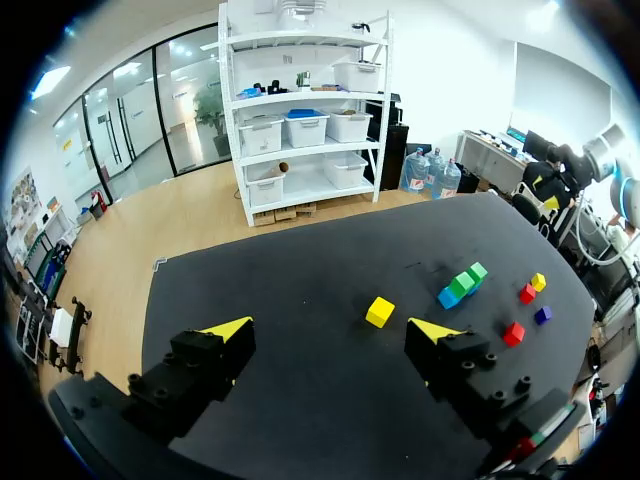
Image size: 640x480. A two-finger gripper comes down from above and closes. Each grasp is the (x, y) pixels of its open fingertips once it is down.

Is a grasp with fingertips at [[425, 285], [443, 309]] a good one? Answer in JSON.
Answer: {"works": false, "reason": "misses"}

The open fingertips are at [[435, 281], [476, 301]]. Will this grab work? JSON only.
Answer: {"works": true}

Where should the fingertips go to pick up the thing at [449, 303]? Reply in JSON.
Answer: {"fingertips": [[447, 280], [464, 302]]}

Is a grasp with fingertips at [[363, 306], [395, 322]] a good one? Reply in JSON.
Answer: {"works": true}

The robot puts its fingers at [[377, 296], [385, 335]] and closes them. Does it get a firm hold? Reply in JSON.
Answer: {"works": true}

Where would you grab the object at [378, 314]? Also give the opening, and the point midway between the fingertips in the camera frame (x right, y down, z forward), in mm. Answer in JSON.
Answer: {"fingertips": [[364, 307], [392, 323]], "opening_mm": 51, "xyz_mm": [75, 108, 304]}

